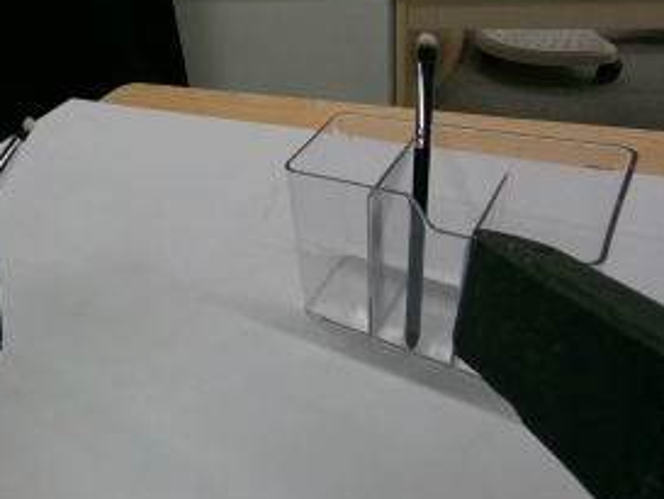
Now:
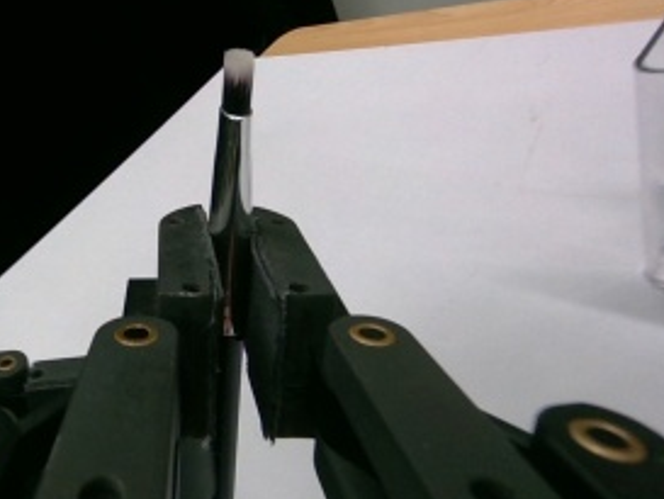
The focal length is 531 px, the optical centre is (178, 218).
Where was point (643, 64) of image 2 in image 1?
[289, 165]
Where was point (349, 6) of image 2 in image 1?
[196, 72]
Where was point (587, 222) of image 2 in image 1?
[285, 269]
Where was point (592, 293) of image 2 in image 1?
[274, 318]
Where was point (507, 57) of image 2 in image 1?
[271, 142]
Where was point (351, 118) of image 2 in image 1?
[153, 168]
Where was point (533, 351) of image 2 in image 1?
[229, 356]
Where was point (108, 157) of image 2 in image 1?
out of view
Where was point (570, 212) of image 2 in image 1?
[277, 261]
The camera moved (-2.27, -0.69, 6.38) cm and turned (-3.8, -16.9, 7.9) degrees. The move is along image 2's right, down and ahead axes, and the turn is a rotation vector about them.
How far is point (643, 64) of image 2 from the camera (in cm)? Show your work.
Same point in image 1: (289, 165)
Lens distortion: small
With the camera's turn undone = (289, 165) rotated by (3.8, 16.9, -7.9) degrees = (458, 92)
Parallax in x = 458 − 643 = -185 px
Pixels from centre = 458 − 178 = 280 px
Depth = (focal length × move right − pixels from centre × move ahead) ÷ parallax = (531 × (-2.27) − 280 × 6.38) ÷ (-185) = (-1205.37 − 1786.4) ÷ (-185) = -2991.77 ÷ (-185) = 16.2 cm
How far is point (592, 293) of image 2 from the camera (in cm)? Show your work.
Same point in image 1: (274, 318)
Lens distortion: small
With the camera's turn undone = (274, 318) rotated by (3.8, 16.9, -7.9) degrees = (460, 264)
Parallax in x = 460 − 592 = -132 px
Pixels from centre = 460 − 178 = 282 px
Depth = (focal length × move right − pixels from centre × move ahead) ÷ parallax = (531 × (-2.27) − 282 × 6.38) ÷ (-132) = (-1205.37 − 1799.16) ÷ (-132) = -3004.53 ÷ (-132) = 22.8 cm
